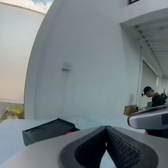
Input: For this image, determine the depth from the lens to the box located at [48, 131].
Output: roughly 377 millimeters
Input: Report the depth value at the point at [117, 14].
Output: roughly 1297 millimeters
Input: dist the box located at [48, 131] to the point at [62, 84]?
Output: roughly 561 millimeters
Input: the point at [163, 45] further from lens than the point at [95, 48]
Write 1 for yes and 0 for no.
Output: 1
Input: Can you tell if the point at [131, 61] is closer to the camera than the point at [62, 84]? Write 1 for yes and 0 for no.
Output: 0
